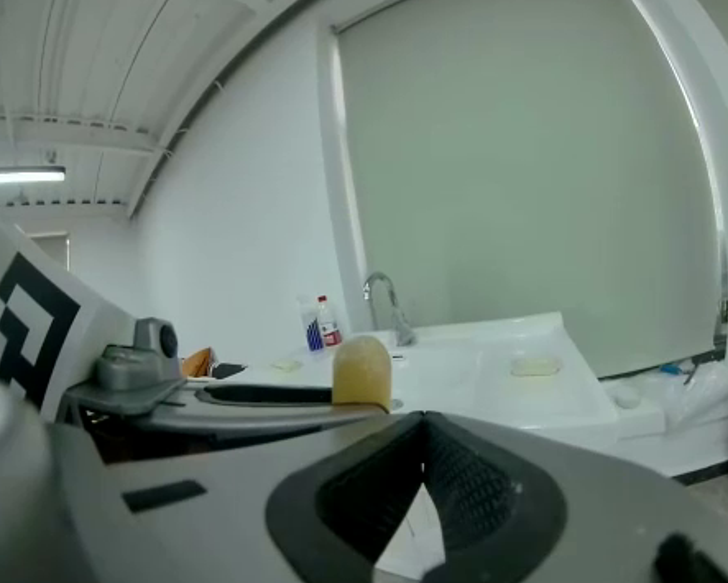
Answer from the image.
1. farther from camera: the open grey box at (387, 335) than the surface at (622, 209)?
I can't see the open grey box here.
2. How far away does the surface at (252, 179) sit from the point where this was shot in cm?
127.5 centimetres
